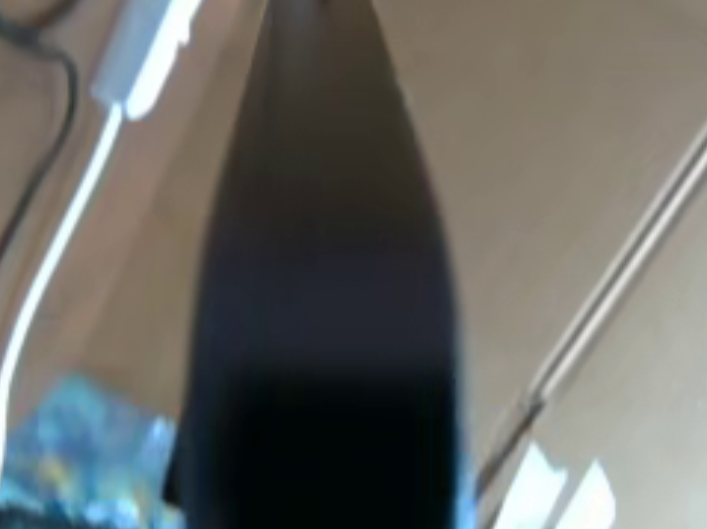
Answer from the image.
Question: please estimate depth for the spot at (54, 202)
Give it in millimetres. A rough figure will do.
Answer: 561

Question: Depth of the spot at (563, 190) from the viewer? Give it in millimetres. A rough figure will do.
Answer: 947

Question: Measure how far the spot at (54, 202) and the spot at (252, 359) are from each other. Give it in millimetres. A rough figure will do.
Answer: 541

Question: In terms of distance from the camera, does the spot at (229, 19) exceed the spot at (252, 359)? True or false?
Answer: true

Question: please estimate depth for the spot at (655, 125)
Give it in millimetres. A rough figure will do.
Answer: 932

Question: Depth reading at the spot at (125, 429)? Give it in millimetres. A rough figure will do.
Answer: 1038

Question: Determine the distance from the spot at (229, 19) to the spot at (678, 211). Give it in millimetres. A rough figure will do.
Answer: 463

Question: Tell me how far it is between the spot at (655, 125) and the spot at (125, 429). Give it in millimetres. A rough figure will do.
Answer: 627

